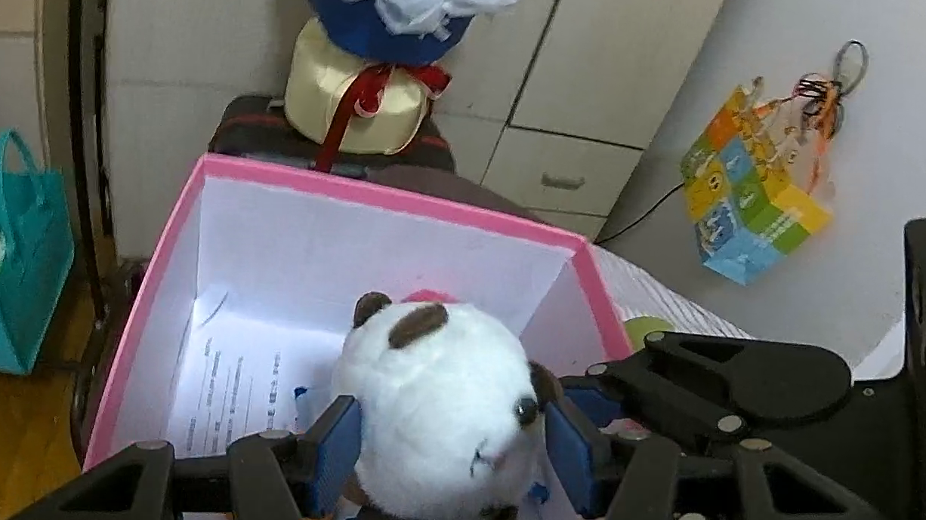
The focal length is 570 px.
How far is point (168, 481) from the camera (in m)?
0.08
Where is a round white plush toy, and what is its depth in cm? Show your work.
Position in the image: (441, 383)
Opposite edges: (421, 519), (456, 303)
Size in the image = √((456 − 421)² + (519 − 303)²) = 219 px
Actual size ≈ 6.2 cm
Distance = focal length × actual size / size in the image = 570 × 6.2 / 219 = 16.1 cm
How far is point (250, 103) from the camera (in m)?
0.77
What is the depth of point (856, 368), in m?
0.65
